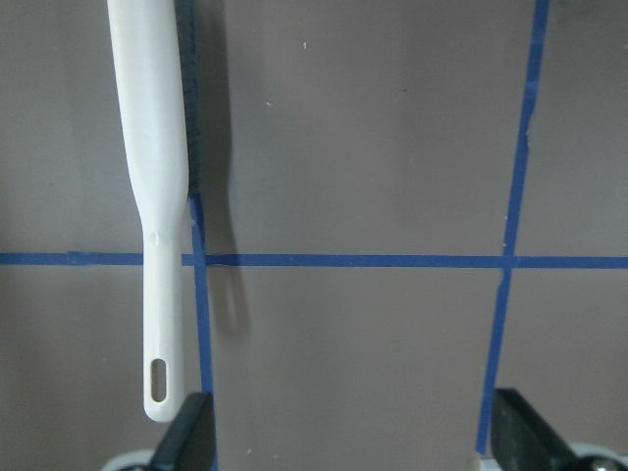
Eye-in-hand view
**Question:** The brush located at (x=157, y=195) - right of the hand or not? Reply YES or NO.
**Answer:** NO

**Question:** What forward distance along the tool axis separates the fingertips from the brush located at (x=157, y=195)? Use a full sentence.
**Answer:** The brush located at (x=157, y=195) lies ahead of the gripper tips, along the gripper axis, by 13.2 cm.

